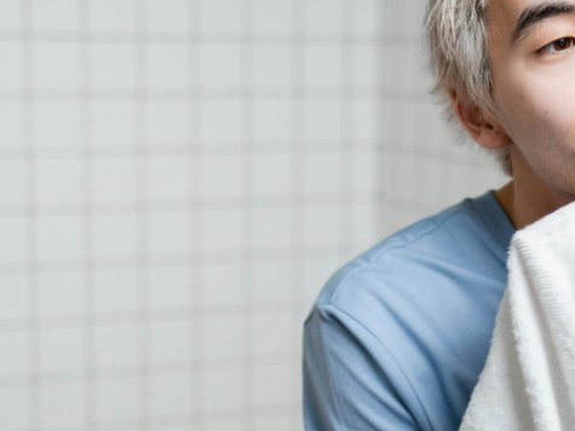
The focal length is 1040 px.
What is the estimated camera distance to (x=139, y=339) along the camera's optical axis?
2353 mm

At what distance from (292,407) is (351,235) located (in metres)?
0.44

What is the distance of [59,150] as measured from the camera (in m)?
2.25

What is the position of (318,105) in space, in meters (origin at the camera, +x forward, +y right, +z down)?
(2.48, 0.08, -0.26)

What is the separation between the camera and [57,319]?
2280 millimetres

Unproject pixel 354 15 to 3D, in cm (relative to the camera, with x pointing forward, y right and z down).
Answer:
(248, 16, -47)

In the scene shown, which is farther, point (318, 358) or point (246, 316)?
point (246, 316)

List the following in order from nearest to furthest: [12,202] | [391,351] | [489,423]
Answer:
[489,423], [391,351], [12,202]

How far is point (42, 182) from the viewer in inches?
88.2

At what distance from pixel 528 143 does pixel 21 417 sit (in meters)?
1.69

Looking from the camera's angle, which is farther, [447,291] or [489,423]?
[447,291]

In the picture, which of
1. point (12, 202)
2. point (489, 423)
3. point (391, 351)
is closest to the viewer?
point (489, 423)

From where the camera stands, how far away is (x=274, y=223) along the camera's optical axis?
96.7 inches

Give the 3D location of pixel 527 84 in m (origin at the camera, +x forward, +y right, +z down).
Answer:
(0.82, 0.19, -0.10)

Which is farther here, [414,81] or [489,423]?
[414,81]

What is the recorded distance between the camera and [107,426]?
2345 mm

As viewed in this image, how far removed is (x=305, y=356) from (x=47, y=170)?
142 cm

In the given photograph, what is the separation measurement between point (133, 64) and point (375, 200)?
675mm

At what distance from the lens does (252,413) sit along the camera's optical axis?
249 cm

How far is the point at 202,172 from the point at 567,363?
5.75 feet

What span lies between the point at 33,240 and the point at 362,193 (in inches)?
31.0

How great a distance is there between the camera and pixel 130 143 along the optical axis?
2305 millimetres

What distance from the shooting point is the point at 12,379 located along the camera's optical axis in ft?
7.40
